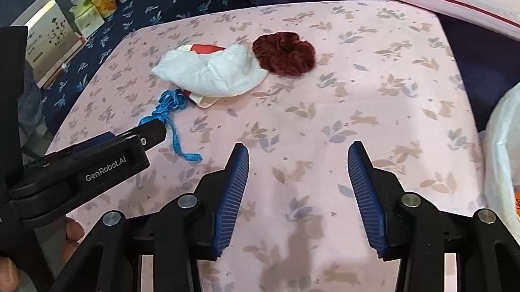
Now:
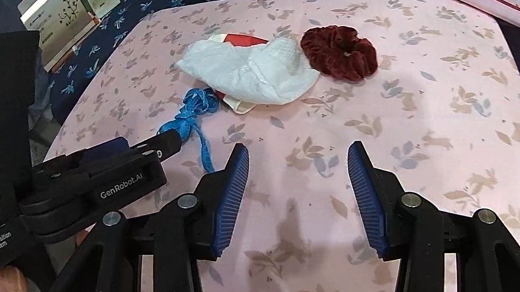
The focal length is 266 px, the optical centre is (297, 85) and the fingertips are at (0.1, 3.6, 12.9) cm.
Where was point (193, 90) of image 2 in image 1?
[166, 91]
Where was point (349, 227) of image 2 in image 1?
[295, 199]
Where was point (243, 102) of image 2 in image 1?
[205, 97]
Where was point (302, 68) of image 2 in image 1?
[253, 68]
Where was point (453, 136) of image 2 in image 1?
[379, 115]
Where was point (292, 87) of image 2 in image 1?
[244, 83]
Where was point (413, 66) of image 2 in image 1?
[347, 60]
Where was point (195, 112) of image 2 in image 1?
[168, 108]
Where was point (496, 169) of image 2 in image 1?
[421, 141]
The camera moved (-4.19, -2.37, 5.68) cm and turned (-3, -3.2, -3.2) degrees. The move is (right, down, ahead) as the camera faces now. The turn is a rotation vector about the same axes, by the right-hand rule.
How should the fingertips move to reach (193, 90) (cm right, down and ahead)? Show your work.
In image 1: (166, 91)
Lens distortion: large, but it has little effect on this depth
With the camera's turn undone = (166, 91) rotated by (3, 3.2, 3.2) degrees = (184, 70)
Parallax in y = 70 − 90 = -20 px
Pixels from centre = 70 − 85 = -15 px
Depth = (focal length × move down − pixels from centre × move ahead) ÷ parallax = (266 × (-2.37) − (-15) × 5.68) ÷ (-20) = (-630.42 − (-85.2)) ÷ (-20) = -545.22 ÷ (-20) = 27.3 cm
Right of the camera ≈ -11.3 cm
Down from the camera ≈ 0.6 cm
From the fingertips = (right, down, depth) − fingertips = (-11.3, 0.6, 27.3) − (0.1, 3.6, 12.9) = (-11.4, -3.0, 14.4) cm
Between the fingers? no
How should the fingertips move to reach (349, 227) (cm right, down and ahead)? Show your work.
In image 1: (295, 199)
Lens distortion: too large to triangulate
Depth ≈ 17.9 cm
Right of the camera ≈ 3.9 cm
Down from the camera ≈ 10.9 cm
From the fingertips = (right, down, depth) − fingertips = (3.9, 10.9, 17.9) − (0.1, 3.6, 12.9) = (3.8, 7.3, 5.0) cm
Between the fingers? no
